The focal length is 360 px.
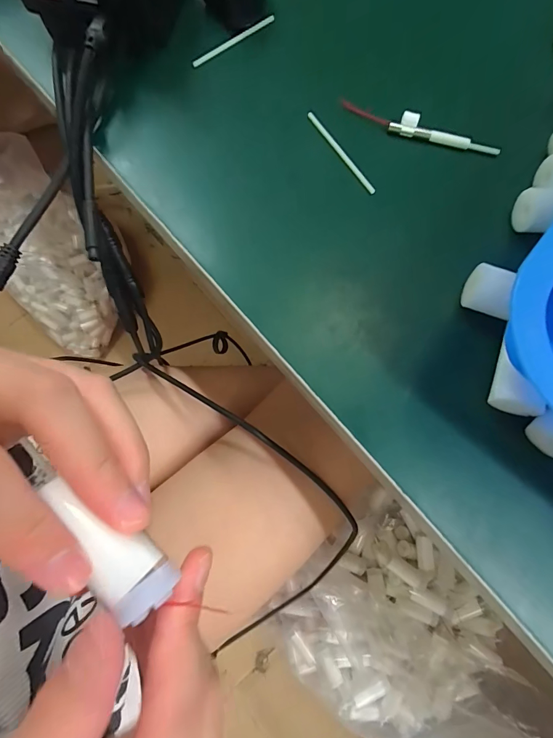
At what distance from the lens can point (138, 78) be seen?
0.198m

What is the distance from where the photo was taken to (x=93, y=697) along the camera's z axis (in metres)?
0.091

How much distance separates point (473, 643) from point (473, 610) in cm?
3.9

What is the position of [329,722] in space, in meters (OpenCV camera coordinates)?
(0.102, 0.674, 0.682)

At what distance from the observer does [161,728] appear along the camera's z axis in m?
0.092

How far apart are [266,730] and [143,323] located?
2.838ft

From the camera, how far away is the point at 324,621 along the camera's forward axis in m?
0.476

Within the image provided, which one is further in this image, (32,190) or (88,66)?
(32,190)

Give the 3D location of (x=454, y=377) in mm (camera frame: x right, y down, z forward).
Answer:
(88, 4, 178)

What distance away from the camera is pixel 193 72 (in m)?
0.210

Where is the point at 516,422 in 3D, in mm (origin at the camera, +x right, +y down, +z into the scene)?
(108, 24, 162)

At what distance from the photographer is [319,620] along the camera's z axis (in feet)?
1.575

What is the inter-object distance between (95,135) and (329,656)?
601 mm

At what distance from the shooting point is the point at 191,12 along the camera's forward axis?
0.732ft

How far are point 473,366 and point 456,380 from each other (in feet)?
0.033

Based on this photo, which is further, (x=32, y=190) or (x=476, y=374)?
(x=32, y=190)

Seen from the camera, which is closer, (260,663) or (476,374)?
(476,374)

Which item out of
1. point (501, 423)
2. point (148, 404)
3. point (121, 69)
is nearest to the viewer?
point (501, 423)

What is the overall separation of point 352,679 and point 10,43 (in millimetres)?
695

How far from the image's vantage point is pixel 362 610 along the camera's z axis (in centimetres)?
46.3

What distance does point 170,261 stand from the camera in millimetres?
997

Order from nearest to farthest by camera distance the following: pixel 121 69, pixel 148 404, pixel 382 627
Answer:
pixel 121 69
pixel 148 404
pixel 382 627

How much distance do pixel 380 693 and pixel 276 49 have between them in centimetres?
65.6
